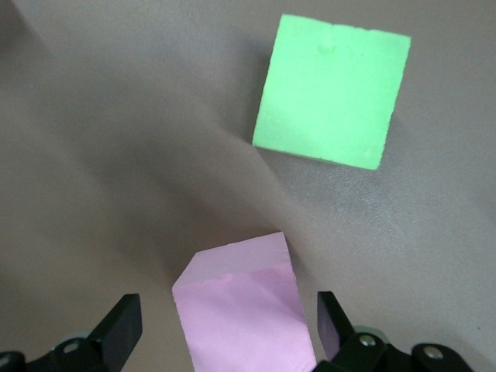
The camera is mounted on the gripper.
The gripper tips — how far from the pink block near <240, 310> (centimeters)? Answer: That's about 2.1 centimeters.
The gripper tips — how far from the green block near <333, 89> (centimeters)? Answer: That's about 11.8 centimeters.
